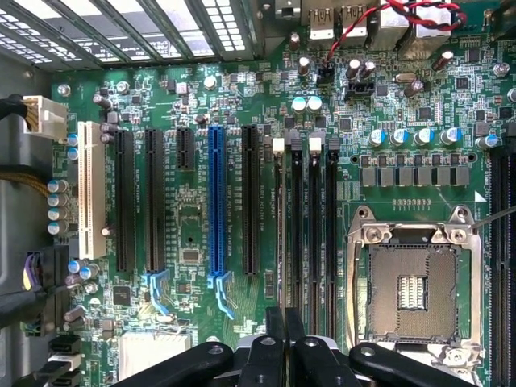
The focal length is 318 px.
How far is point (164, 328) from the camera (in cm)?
20.5
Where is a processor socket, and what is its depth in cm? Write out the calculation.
Position in the image: (411, 283)
Edge pixels: (345, 292), (482, 292)
Apparent size = 482 - 345 = 137 px
Physical size ≈ 7.9 cm
Depth = focal length · physical size / apparent size = 318 · 7.9 / 137 = 18.3 cm
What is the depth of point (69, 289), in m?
0.210
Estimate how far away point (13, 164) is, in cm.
19.4
